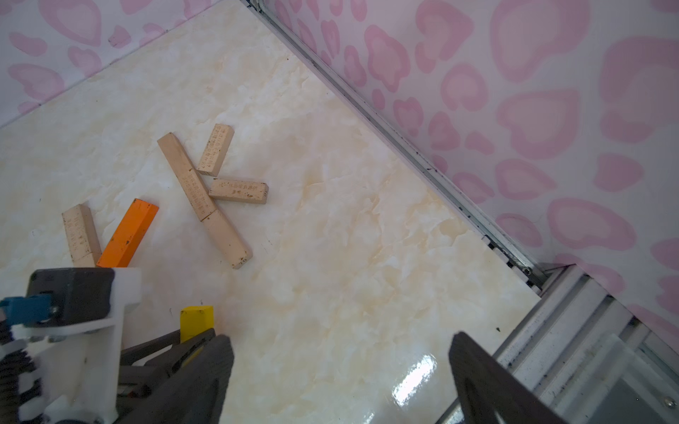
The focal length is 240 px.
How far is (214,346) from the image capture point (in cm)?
8.5

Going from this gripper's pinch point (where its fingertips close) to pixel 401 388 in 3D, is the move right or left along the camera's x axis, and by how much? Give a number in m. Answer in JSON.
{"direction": "right", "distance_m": 0.071}

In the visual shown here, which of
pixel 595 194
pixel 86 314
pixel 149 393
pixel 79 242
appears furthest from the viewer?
pixel 79 242

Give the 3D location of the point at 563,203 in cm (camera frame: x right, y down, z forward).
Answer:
(24.8, -0.9, 25.9)

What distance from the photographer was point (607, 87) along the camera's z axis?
0.591 ft

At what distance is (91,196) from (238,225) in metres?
0.230

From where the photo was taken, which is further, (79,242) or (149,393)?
(79,242)

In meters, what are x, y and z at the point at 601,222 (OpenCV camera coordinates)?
(0.268, 0.010, 0.240)

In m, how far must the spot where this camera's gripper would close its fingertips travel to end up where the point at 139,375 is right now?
0.167

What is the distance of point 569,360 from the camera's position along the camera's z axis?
0.259 metres

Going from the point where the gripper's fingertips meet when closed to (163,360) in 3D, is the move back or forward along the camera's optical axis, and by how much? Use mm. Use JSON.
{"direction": "forward", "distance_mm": 88}

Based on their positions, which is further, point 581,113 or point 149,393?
point 581,113

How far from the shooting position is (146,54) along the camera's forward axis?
1.428ft

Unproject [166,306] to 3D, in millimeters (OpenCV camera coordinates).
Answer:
(-211, 109, 295)

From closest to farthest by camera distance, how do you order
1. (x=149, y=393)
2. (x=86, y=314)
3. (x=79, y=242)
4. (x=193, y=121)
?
(x=86, y=314) < (x=149, y=393) < (x=79, y=242) < (x=193, y=121)

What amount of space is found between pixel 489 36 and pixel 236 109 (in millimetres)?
348

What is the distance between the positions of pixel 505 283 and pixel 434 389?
0.468 ft

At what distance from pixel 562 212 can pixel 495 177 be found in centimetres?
7.6

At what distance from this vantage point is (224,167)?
35.4 centimetres

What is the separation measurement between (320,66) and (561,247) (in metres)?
0.475

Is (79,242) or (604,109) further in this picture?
(79,242)

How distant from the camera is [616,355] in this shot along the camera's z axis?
0.845 feet

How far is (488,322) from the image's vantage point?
0.905 feet

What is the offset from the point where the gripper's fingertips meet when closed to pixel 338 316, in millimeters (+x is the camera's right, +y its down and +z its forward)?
(1, 65, 189)

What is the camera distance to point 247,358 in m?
0.274

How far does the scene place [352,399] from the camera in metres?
0.258

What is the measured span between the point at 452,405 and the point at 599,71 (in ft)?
1.013
